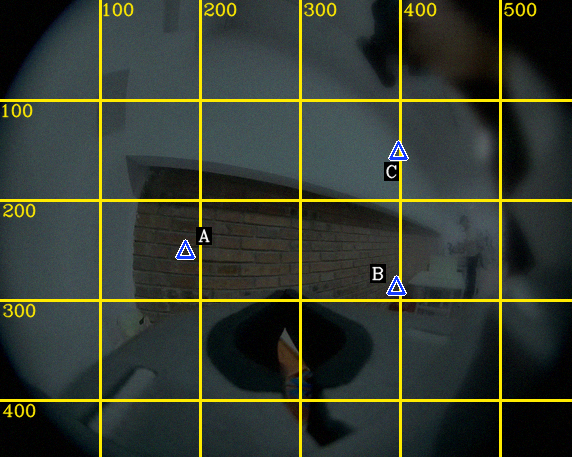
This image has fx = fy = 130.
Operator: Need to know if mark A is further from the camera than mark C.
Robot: no
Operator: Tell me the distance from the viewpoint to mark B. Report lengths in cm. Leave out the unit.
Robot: 116.4
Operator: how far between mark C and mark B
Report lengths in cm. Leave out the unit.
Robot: 164.9
